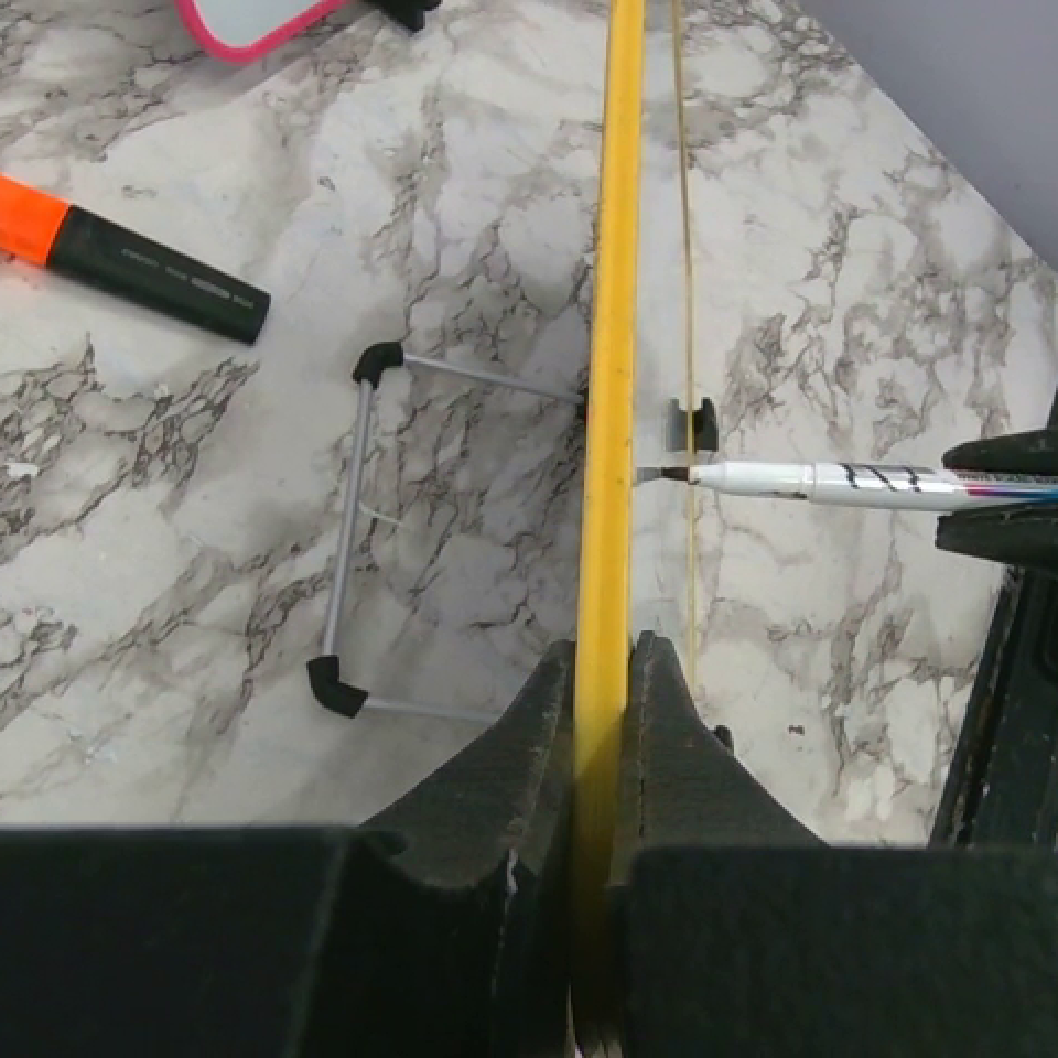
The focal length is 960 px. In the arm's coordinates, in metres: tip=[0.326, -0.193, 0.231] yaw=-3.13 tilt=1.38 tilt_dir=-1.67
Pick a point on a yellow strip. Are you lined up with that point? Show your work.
Yellow strip: at (616, 230)
Where the gripper would land if lowered straight down: (306, 859)
Offset right in the picture ≈ -0.016 m, ignoring height (the point only appears right of the landing spot because of the viewpoint)
Offset up in the picture ≈ 0.056 m
Picture right, in the arm's axes = (cos(yaw), sin(yaw)) = (cos(-3.13), sin(-3.13)) = (-1.000, -0.012)
Picture up, in the arm's axes = (-sin(yaw), cos(yaw)) = (0.012, -1.000)
Move = offset right × picture right + offset up × picture up = -0.016 × (-1.000, -0.012) + 0.056 × (0.012, -1.000) = (0.017, -0.056) m
New position = tip + move = (0.326, -0.193) + (0.017, -0.056) = (0.343, -0.249) m
Distance to move = √(0.017² + (-0.056)²) = 0.059 m
Lined up (within 0.02 m)? 0.059 ≥ 0.02, so no
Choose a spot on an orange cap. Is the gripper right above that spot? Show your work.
Orange cap: at (1, 210)
Where the gripper would land if lowered straight down: (306, 859)
Offset right in the picture ≈ -0.140 m
Offset up in the picture ≈ 0.198 m
Picture right, in the arm's axes = (cos(yaw), sin(yaw)) = (cos(-3.13), sin(-3.13)) = (-1.000, -0.012)
Picture up, in the arm's axes = (-sin(yaw), cos(yaw)) = (0.012, -1.000)
Move = offset right × picture right + offset up × picture up = -0.140 × (-1.000, -0.012) + 0.198 × (0.012, -1.000) = (0.142, -0.196) m
New position = tip + move = (0.326, -0.193) + (0.142, -0.196) = (0.468, -0.389) m
Distance to move = √(0.142² + (-0.196)²) = 0.242 m
Lined up (within 0.02 m)? 0.242 ≥ 0.02, so no
